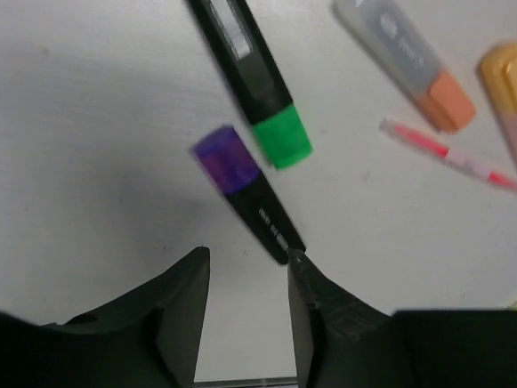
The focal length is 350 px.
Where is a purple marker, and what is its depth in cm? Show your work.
Location: (249, 199)
Endpoints: (233, 208), (269, 184)
Size in pixels = sqrt((269 - 233)^2 + (208 - 184)^2) = 43 px
Physical size ≈ 2.6 cm
Depth = focal length * physical size / size in pixels = 350 * 2.6 / 43 = 21.2 cm
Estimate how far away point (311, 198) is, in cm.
23.8
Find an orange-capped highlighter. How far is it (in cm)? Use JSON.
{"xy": [410, 61], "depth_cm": 19.5}
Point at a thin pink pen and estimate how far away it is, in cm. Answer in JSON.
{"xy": [454, 158], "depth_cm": 24.9}
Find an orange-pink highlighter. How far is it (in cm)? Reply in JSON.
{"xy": [516, 108], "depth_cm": 22.8}
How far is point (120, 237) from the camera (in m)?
0.215
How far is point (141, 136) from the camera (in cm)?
19.1
